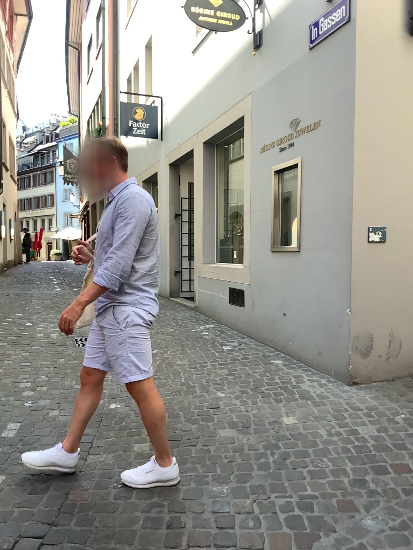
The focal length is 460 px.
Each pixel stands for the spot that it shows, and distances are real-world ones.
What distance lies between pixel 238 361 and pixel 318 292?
994 millimetres

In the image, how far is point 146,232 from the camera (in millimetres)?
2135

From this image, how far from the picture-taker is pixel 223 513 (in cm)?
202

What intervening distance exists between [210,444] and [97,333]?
0.95m

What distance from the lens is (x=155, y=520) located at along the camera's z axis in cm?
199

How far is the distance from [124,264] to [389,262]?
2.30m

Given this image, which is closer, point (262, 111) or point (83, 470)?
point (83, 470)

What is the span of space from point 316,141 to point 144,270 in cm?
234

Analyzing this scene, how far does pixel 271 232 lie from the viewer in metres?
4.69

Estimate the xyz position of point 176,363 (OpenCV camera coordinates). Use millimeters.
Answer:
(-289, 838, 4266)

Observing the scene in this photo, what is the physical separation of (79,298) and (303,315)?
8.33ft

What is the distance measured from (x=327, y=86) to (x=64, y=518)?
3.48 metres

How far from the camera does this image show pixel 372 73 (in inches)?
135

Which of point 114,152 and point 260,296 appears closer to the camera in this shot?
point 114,152

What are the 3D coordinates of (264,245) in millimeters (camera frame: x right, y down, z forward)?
(594, -296, 4742)

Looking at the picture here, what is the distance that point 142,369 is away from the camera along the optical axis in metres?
2.16

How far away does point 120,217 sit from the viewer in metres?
2.05

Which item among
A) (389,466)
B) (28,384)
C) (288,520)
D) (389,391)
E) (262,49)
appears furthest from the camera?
(262,49)

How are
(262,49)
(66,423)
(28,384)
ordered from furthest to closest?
(262,49)
(28,384)
(66,423)

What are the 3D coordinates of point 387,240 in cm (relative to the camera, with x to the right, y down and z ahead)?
(138, -25, 350)

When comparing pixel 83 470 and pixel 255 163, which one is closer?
pixel 83 470

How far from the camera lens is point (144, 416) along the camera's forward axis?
87.2 inches

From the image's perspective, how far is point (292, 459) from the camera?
8.03 ft
